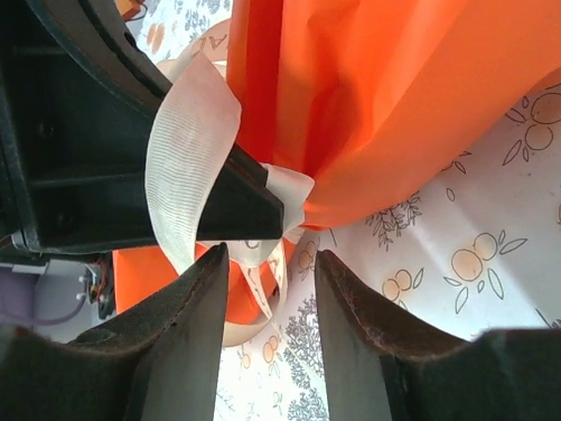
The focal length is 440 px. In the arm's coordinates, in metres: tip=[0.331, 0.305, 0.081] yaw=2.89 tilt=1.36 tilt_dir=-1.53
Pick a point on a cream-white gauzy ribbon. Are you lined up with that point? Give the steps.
Cream-white gauzy ribbon: at (197, 121)
Where the gripper would land, going straight down: (400, 278)
Gap right in the picture: about 0.012 m (measured parallel to the ground, though from here the point appears left of the landing spot)
Gap up in the picture: about 0.034 m
Picture right, in the arm's axes = (cos(yaw), sin(yaw)) = (cos(2.89), sin(2.89)) = (-0.969, 0.249)
Picture up, in the arm's axes = (-sin(yaw), cos(yaw)) = (-0.249, -0.969)
Move = gap right * picture right + gap up * picture up = 0.012 * (-0.969, 0.249) + 0.034 * (-0.249, -0.969) = (-0.020, -0.030) m
Target = tip + move = (0.331, 0.305) + (-0.020, -0.030) = (0.311, 0.275) m
Length of the move = sqrt((-0.020)^2 + (-0.030)^2) = 0.036 m
Lined up (within 0.02 m)? 0.036 >= 0.02, so no
